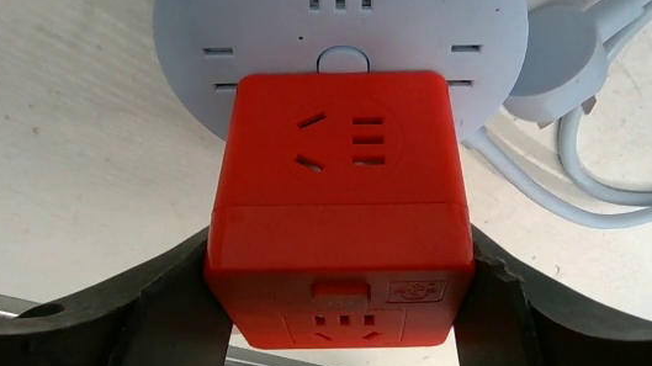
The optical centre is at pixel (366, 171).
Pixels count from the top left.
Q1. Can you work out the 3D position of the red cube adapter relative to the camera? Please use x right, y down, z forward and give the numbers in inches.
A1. (-0.2, 0.2, 4.4)

